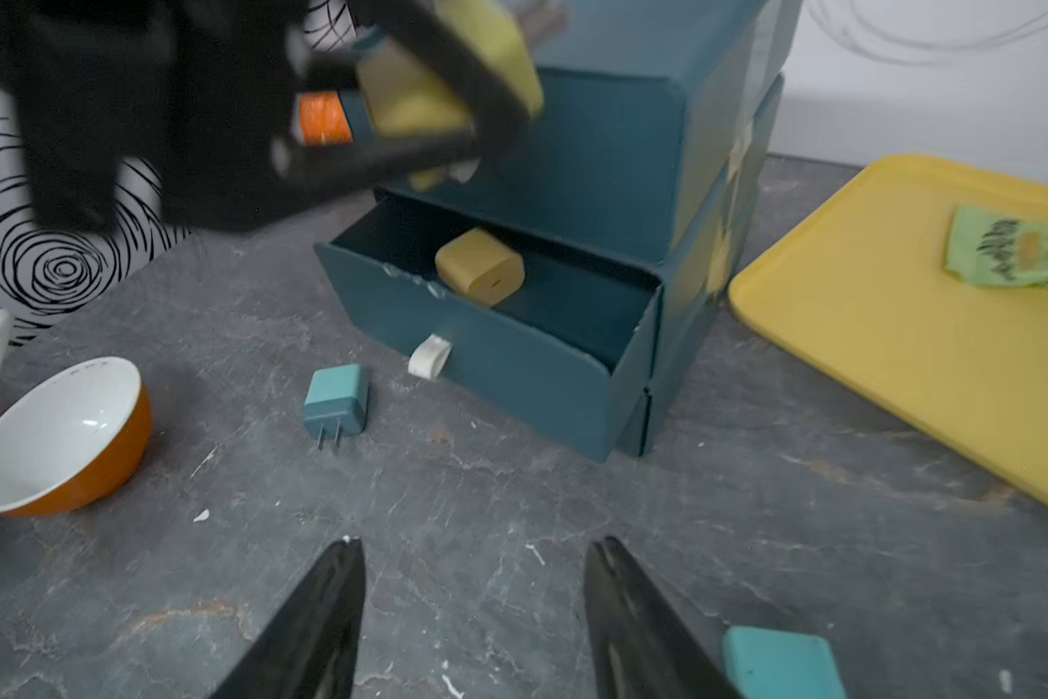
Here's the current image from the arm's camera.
1. to bring the drawer at pixel (553, 356) to the teal plug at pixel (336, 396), closer to camera or farther from camera?
farther
2. Moving the drawer at pixel (553, 356) horizontally to reach the teal plug: right or left?
left
3. Is the teal plug too wide for the fingers, given they open to 2 cm? Reply YES or NO.
YES
